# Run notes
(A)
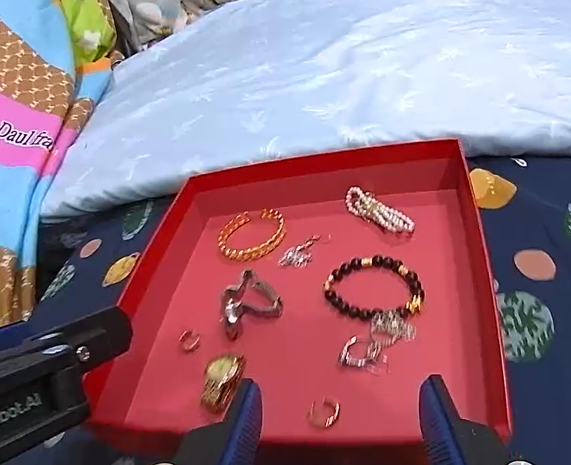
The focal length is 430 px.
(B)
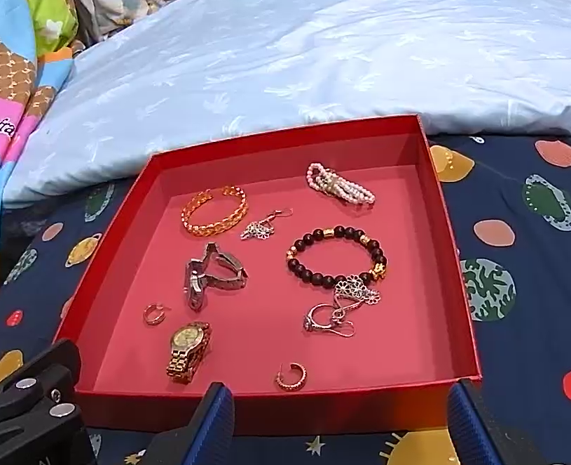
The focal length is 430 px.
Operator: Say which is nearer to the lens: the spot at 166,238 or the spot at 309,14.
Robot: The spot at 166,238 is closer.
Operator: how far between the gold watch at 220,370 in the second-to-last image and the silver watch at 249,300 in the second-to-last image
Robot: Close to 7.1 centimetres.
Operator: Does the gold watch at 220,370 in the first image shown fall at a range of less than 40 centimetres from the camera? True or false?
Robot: true
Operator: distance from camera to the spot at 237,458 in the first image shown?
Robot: I'd estimate 8.5 centimetres.
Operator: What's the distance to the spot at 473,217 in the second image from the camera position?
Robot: The spot at 473,217 in the second image sits about 30.0 centimetres away.
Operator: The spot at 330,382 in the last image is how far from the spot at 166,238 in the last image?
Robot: The distance is about 20.1 centimetres.
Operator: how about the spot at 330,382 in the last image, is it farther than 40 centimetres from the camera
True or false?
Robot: false
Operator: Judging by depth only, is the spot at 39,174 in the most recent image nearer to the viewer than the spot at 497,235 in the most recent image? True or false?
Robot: false
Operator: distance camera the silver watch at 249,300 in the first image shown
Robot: 31.8 centimetres or so.
